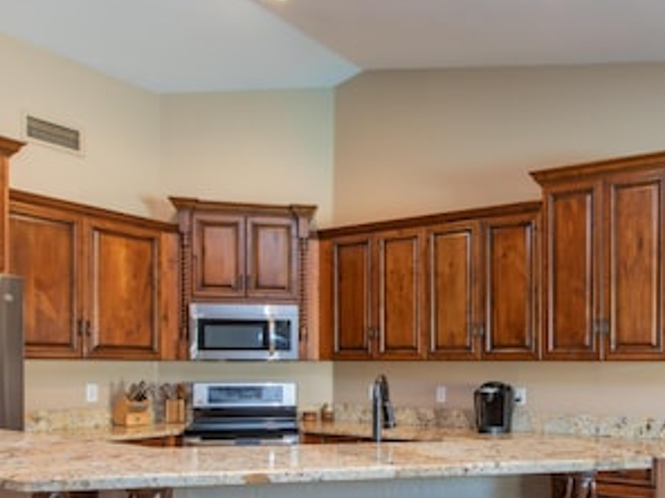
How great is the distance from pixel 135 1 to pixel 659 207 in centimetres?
305

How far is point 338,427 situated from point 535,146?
2258 millimetres

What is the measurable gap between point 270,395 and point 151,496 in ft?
10.1

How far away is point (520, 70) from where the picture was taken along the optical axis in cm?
449

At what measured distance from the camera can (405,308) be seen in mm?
4485

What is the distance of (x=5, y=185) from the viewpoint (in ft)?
13.0

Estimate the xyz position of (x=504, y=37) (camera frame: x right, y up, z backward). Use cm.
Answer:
(96, 115, -383)

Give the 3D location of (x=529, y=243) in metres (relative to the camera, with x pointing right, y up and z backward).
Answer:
(1.16, 0.04, -3.96)

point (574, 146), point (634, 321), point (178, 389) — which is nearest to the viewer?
point (634, 321)

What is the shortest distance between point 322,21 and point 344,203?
4.98 feet

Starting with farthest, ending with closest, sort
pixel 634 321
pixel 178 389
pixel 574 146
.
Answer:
pixel 178 389 > pixel 574 146 > pixel 634 321

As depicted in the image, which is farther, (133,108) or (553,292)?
(133,108)

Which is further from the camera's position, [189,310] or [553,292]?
[189,310]

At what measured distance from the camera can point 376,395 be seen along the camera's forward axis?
2418mm

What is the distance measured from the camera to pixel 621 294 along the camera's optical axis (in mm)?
3513

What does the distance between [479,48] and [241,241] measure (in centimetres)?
202

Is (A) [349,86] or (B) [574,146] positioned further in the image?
(A) [349,86]

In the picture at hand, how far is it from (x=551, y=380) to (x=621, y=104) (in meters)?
1.74

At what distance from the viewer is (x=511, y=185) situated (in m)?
4.44

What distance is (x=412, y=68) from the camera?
16.0 ft

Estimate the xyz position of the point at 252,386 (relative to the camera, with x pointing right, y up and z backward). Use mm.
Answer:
(-514, -950, -4783)

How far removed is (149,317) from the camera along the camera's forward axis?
478cm

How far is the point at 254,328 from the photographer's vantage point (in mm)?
4831
